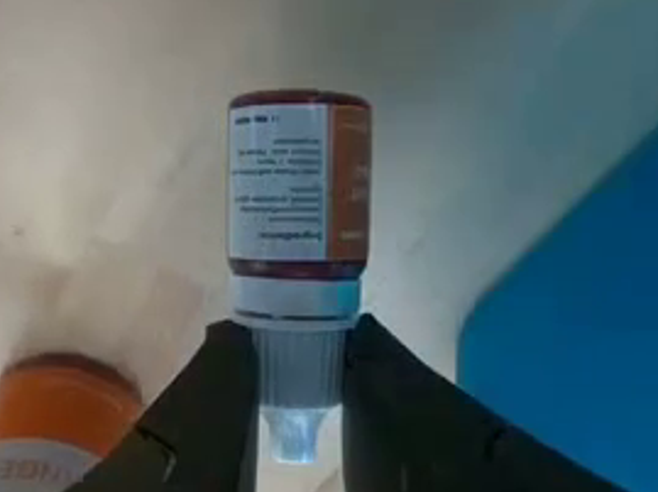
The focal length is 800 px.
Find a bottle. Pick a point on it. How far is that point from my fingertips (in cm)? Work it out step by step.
Where the fingertips would meet: at (310, 371), depth ≈ 10.9 cm
Bottle: at (297, 128), depth ≈ 9.7 cm
Forward = object depth − fingertip depth = 9.7 − 10.9 = -1.2 cm
Right of the fingertips ≈ -0.3 cm
Down from the fingertips ≈ -3.1 cm
Straight-line distance = √(forward² + right² + down²) = √((-1.2)² + (-0.3)² + (-3.1)²) = 3.3 cm
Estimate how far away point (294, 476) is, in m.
0.188
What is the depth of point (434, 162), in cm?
13.4
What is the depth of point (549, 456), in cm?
6.9
